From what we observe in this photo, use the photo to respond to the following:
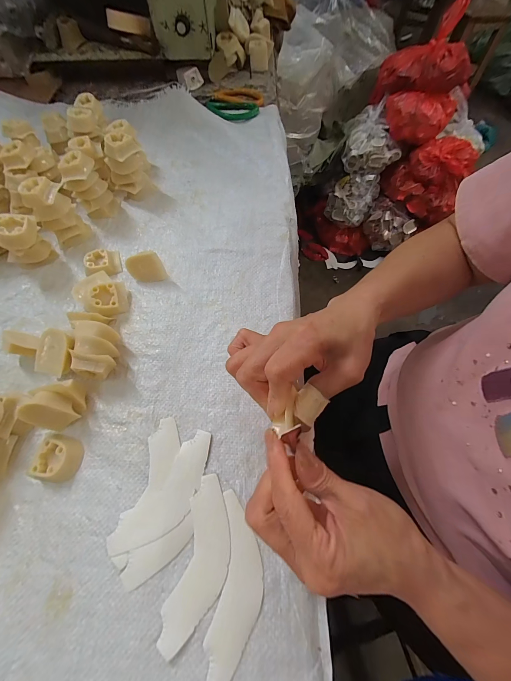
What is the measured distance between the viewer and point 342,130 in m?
1.042

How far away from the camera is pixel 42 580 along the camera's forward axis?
0.801 feet

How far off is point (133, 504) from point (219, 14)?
2.660 feet

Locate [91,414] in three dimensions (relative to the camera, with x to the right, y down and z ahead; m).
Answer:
(-0.170, 0.073, 0.291)

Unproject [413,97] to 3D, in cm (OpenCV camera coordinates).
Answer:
(53.4, -83.3, 90.6)

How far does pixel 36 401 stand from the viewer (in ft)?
0.830

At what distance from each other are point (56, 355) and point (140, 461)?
0.444 feet

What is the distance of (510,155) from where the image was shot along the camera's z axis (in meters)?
0.242

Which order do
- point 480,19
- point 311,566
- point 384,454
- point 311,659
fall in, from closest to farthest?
point 311,566 → point 311,659 → point 384,454 → point 480,19

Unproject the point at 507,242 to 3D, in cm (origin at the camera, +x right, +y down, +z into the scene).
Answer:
(21.0, -8.4, 23.5)

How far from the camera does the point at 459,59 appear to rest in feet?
2.859

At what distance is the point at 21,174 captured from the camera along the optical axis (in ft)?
1.140

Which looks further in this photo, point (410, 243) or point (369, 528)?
point (410, 243)

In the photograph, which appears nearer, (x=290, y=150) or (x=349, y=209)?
(x=290, y=150)

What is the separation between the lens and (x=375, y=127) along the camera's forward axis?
1.010 m

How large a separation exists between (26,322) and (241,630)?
37.3 centimetres

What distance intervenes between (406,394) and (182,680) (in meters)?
0.292

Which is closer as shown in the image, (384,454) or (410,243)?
(410,243)

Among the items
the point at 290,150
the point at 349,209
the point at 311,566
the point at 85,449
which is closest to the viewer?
the point at 311,566

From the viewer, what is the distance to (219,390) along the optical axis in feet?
0.989

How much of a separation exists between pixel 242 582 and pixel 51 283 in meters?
0.383

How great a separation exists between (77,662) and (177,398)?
0.197m

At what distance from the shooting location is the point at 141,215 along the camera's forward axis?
0.395 metres
